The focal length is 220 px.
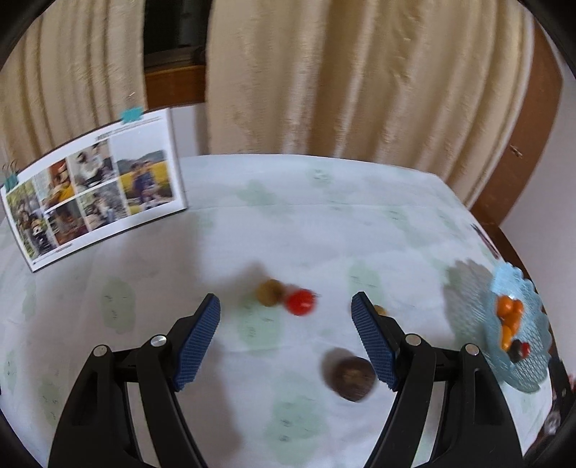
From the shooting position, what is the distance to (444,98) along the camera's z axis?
0.476 metres

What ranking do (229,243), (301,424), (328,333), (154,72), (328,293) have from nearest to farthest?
(301,424) < (328,333) < (328,293) < (229,243) < (154,72)

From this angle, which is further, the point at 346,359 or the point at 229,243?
the point at 229,243

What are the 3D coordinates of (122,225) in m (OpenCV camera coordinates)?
(-0.218, -0.017, 0.237)

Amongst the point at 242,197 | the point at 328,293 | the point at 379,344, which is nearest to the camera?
the point at 379,344

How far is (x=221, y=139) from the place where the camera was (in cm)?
53.1

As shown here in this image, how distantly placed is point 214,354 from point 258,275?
95 mm

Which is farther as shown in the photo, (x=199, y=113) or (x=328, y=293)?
(x=199, y=113)

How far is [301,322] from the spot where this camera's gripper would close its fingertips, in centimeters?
8.7

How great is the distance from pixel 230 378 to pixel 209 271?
0.374 feet

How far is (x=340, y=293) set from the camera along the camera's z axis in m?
0.228

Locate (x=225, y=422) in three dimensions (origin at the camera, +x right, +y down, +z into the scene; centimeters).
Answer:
(-4.9, 15.0, 12.9)

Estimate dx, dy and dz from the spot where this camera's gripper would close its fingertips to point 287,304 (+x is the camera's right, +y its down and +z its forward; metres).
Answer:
(0.002, 0.028, 0.071)

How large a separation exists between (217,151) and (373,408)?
61.1 centimetres

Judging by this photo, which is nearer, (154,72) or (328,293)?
(328,293)

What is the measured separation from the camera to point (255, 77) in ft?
1.424

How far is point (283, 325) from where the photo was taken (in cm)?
19.8

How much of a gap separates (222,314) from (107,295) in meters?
0.140

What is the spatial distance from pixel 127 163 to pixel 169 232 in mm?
106

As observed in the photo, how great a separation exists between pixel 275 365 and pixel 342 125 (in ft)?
1.776

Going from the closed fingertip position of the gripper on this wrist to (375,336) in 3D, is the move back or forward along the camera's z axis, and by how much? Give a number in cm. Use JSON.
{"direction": "back", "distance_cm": 5.0}

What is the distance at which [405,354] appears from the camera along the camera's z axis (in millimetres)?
65

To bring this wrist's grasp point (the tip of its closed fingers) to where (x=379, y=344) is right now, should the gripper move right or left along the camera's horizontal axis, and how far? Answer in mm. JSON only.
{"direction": "right", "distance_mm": 38}

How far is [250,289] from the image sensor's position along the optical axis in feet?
0.722

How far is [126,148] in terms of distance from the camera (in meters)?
0.200

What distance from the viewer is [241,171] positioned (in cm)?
34.4

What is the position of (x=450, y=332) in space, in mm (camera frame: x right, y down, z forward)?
(203, 117, 199)
